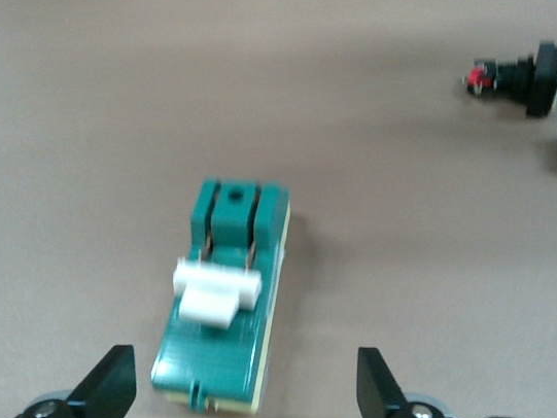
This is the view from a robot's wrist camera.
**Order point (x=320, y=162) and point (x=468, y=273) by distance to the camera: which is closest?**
point (x=468, y=273)

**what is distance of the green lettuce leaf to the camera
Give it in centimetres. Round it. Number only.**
not in the image

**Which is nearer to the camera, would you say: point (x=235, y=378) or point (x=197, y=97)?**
point (x=235, y=378)

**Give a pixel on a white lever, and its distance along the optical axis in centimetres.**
(x=214, y=291), 17 centimeters

